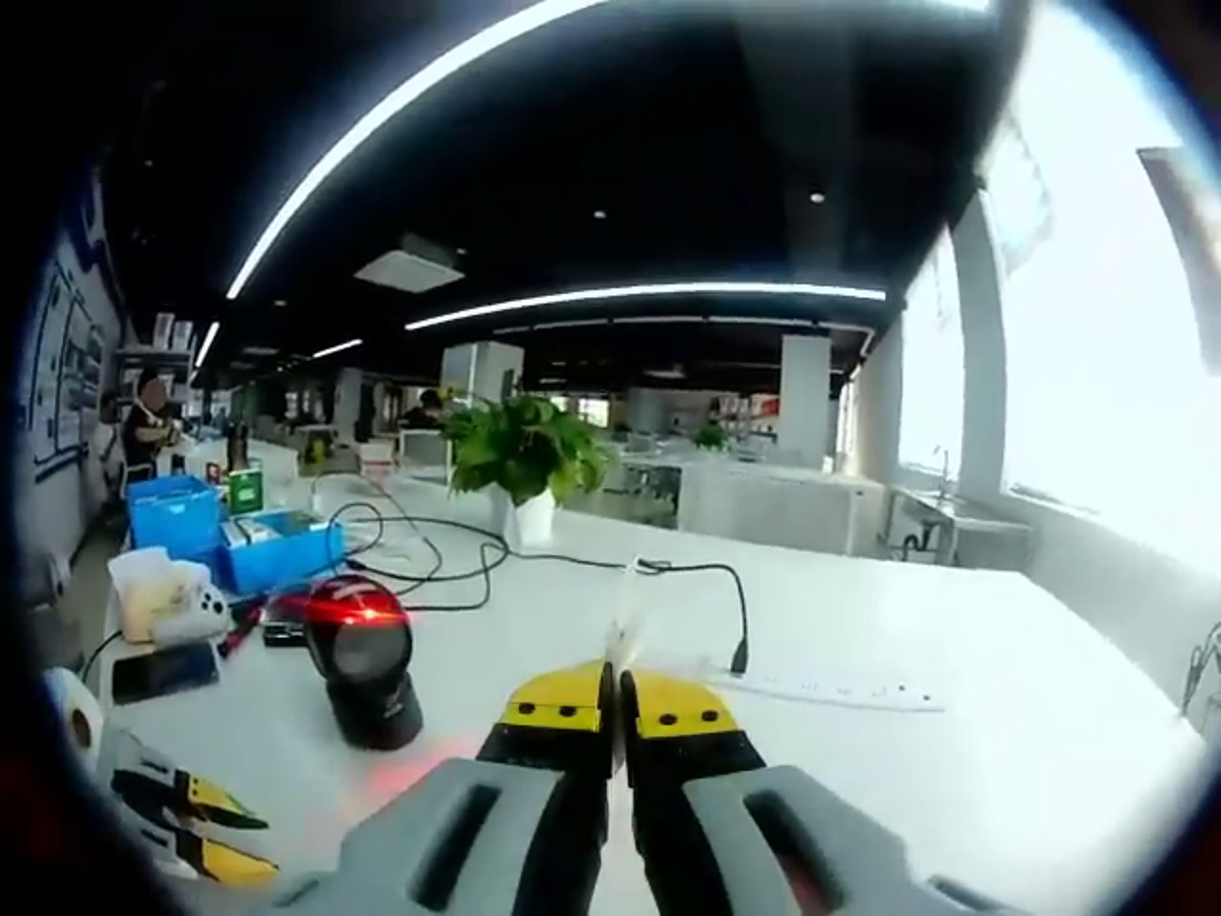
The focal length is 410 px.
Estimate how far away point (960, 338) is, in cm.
190.0
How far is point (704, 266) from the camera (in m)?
3.38
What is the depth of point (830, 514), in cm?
95.3
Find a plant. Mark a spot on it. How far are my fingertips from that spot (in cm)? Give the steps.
Where the fingertips would meet: at (666, 635), depth ≈ 12.8 cm
Plant: at (519, 443), depth ≈ 73.7 cm
Forward = object depth - fingertip depth = 73.7 - 12.8 = 60.9 cm
Right of the fingertips ≈ -22.4 cm
Down from the fingertips ≈ -10.5 cm
Total distance = √(forward² + right² + down²) = √(60.9² + (-22.4)² + (-10.5)²) = 65.7 cm
